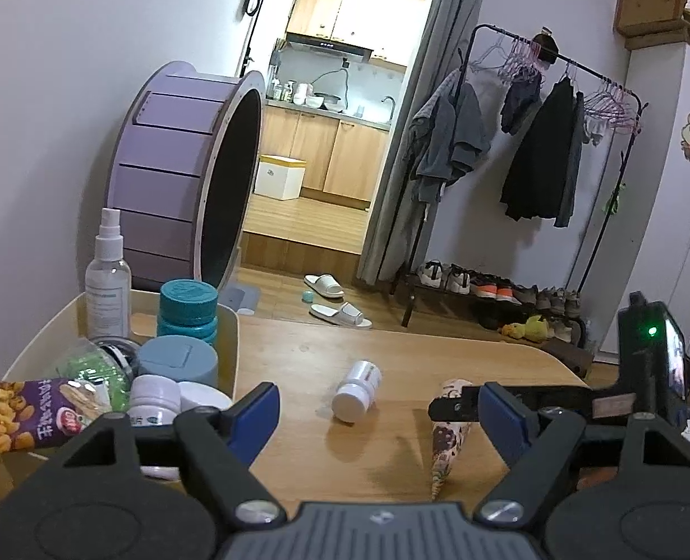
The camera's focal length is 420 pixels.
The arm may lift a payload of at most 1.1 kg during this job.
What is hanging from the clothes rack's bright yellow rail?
The rail is black rather than yellow, and it has dark clothes and hangers on it.

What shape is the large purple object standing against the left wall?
It is round, like a big hollow wheel.

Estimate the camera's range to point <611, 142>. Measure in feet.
6.3

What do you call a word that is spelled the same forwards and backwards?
A palindrome

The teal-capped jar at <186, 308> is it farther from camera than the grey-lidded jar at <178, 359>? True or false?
true

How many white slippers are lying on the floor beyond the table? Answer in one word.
Two

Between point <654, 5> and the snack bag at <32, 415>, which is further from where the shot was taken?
point <654, 5>

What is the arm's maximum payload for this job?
1.1 kg

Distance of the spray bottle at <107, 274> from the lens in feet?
0.9

